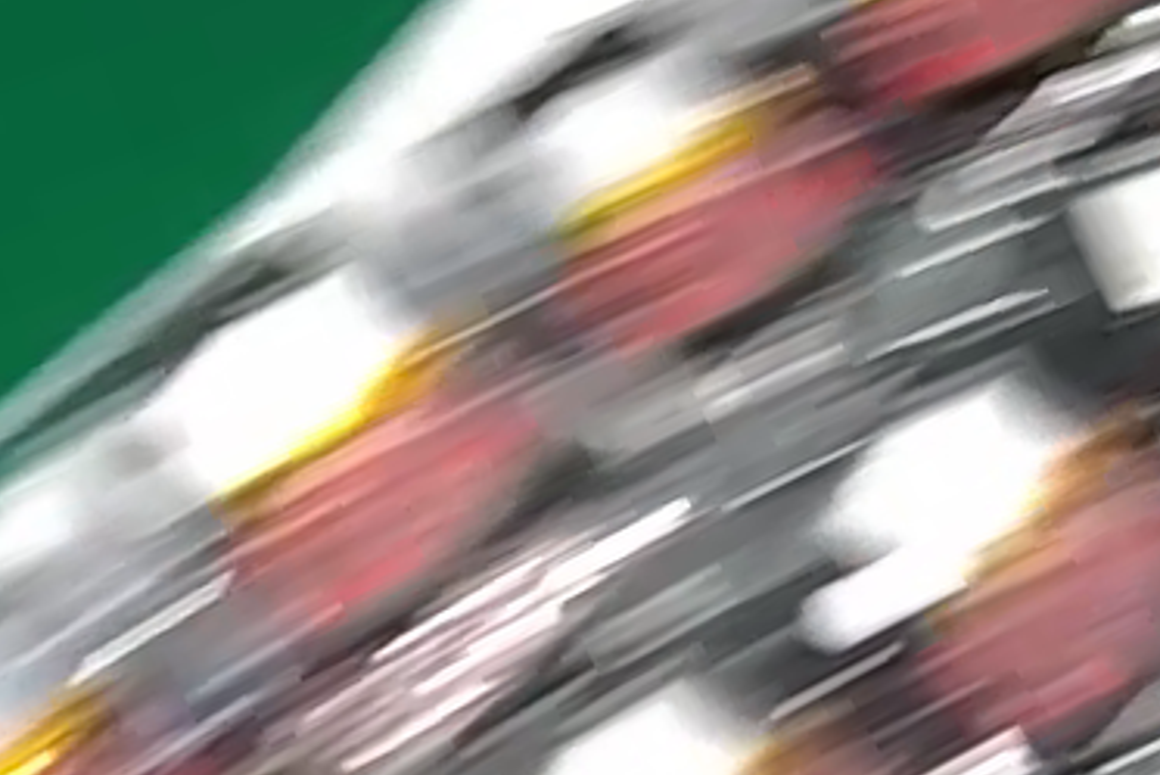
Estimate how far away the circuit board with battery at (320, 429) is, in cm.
21.9
